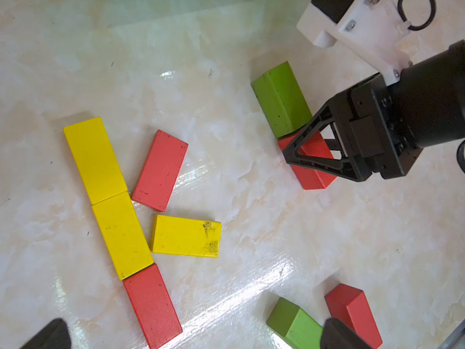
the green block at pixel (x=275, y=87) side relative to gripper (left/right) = right
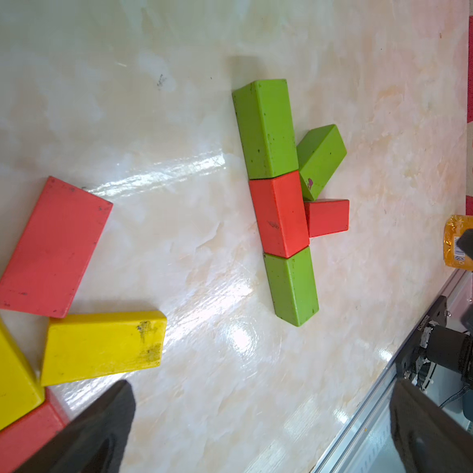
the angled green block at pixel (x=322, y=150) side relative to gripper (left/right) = right
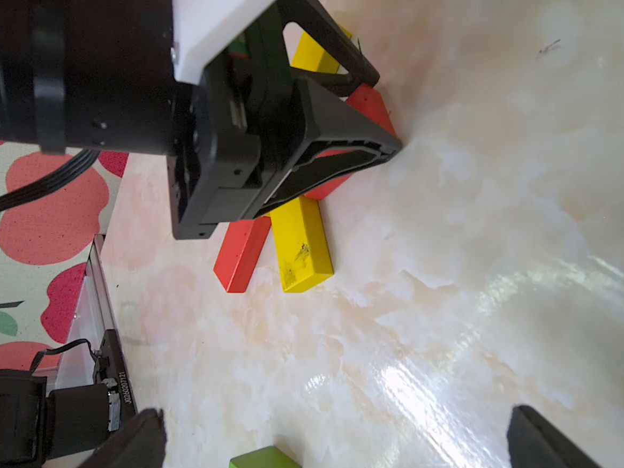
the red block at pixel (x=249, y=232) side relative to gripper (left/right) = left
